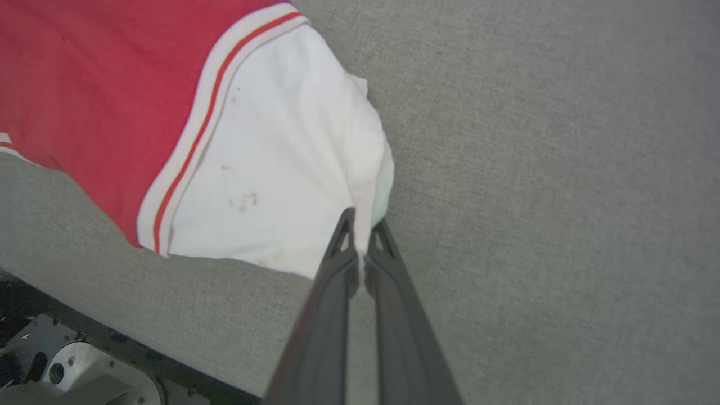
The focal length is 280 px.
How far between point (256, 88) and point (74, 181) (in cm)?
14.2

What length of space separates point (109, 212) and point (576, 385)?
294 mm

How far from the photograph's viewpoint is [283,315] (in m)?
0.16

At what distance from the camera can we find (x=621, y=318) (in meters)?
0.15

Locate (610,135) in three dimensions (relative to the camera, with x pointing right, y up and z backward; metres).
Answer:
(0.159, 0.041, -0.168)

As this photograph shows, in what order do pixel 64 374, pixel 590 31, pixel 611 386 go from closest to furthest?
pixel 611 386
pixel 590 31
pixel 64 374

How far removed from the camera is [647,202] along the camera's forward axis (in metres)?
0.16

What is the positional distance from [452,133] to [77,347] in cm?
54.5

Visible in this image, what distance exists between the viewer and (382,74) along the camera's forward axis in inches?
6.77

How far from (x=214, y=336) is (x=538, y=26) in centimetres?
28.9

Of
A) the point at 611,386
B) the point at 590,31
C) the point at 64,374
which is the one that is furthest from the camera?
the point at 64,374

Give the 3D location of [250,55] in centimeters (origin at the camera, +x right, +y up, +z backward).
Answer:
(-6.1, 8.1, -15.2)

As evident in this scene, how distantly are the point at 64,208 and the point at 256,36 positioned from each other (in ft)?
0.55

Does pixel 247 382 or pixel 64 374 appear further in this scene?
pixel 64 374

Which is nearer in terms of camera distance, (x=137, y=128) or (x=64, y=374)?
(x=137, y=128)

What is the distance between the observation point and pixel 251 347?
0.16 meters

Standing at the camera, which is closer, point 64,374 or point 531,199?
point 531,199

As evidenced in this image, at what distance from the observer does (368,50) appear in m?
0.17

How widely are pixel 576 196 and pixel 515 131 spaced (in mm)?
53

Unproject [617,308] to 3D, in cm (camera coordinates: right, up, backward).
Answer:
(15.4, -6.5, -15.6)

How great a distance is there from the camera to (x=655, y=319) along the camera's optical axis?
15.6 cm

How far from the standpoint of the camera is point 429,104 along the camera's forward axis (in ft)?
0.56

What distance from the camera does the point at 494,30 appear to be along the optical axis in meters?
0.18
